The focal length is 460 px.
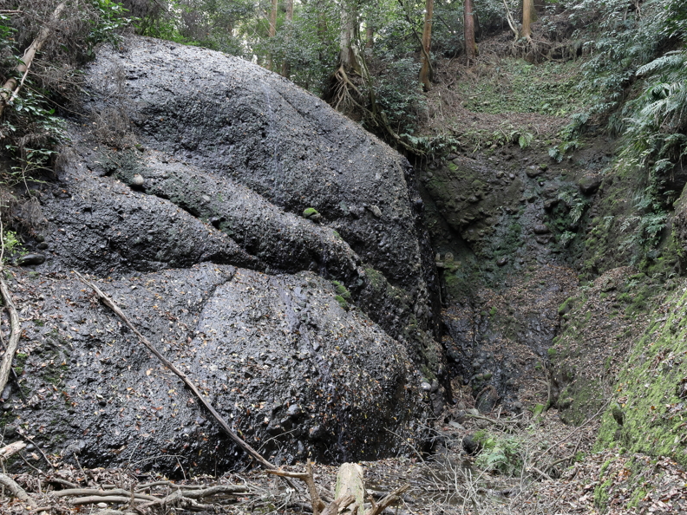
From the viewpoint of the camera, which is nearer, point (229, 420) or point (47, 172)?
point (229, 420)

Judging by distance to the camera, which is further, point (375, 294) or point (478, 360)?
point (478, 360)

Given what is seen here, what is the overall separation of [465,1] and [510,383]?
48.8ft

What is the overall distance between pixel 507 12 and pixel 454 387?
15234 millimetres

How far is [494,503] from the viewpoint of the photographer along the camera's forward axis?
580cm

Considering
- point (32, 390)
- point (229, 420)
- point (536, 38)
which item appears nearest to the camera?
point (32, 390)

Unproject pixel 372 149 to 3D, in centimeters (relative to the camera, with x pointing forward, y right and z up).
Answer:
(1214, 74, 283)

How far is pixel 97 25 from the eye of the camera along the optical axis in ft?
29.8

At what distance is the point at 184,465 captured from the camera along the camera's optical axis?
201 inches

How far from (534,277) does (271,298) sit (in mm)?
8210

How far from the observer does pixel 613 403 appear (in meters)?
6.31

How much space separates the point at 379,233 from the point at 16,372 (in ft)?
25.9

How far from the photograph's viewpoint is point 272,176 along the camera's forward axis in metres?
9.59

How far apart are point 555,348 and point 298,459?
7058 millimetres

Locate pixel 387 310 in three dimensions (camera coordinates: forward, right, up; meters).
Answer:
(10.14, 0.94, -1.17)

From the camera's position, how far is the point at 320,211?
396 inches

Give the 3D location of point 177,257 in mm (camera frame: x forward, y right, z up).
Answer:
(7199, -2672, 7)

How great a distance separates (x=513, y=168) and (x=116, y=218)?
1157cm

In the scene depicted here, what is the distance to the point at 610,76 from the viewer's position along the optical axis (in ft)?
40.4

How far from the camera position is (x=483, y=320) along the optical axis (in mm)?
12856

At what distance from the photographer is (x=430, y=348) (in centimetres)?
1097

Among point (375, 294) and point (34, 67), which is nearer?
point (34, 67)

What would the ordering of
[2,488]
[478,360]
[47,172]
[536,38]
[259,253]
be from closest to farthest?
[2,488], [47,172], [259,253], [478,360], [536,38]
